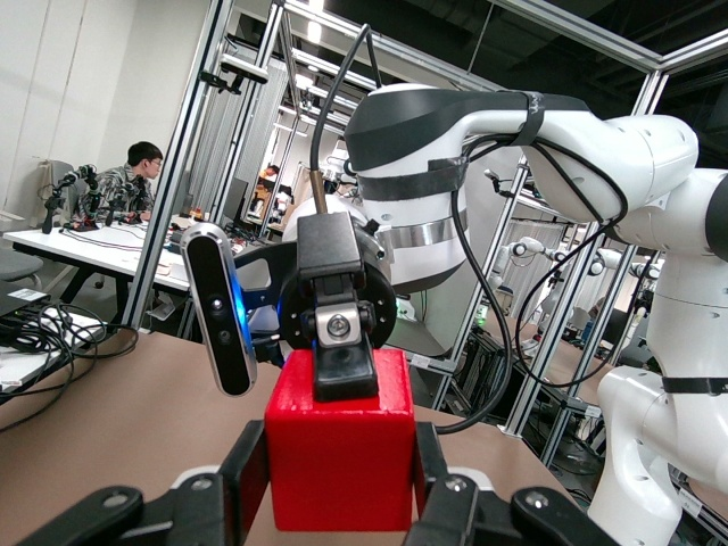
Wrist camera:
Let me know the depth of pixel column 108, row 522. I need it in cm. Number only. 9.8
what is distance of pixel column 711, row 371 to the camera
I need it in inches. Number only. 23.6
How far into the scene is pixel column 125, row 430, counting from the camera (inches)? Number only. 30.6
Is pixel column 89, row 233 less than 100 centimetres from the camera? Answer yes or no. no
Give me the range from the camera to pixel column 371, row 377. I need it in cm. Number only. 14.5
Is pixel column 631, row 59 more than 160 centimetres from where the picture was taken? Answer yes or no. no
